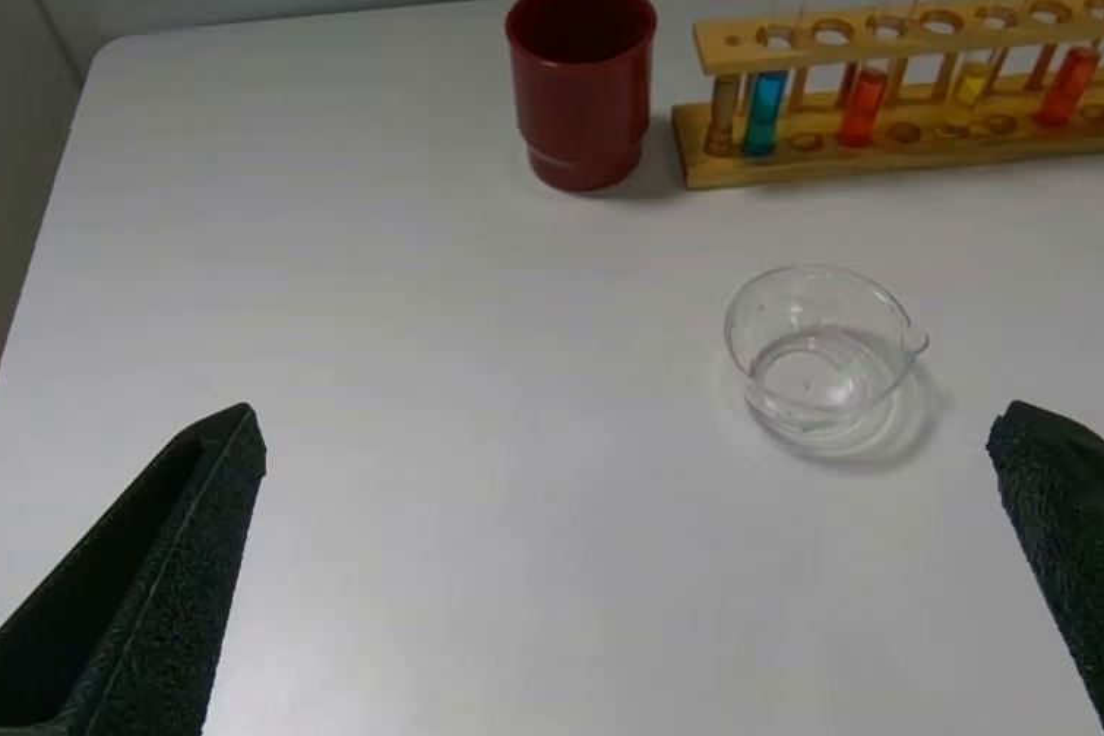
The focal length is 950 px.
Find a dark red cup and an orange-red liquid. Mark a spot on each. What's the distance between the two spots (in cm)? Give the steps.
Dark red cup: at (578, 24), depth ≈ 53.7 cm
Orange-red liquid: at (1078, 63), depth ≈ 51.5 cm
Gap in the image plane ≈ 27.6 cm
Depth gap = 53.7 − 51.5 = 2.2 cm
Distance = √(gap in the image plane² + depth gap²) = √(27.6² + 2.2²) = 27.7 cm
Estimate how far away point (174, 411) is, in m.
0.488
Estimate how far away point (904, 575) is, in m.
0.414
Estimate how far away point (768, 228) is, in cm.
52.9
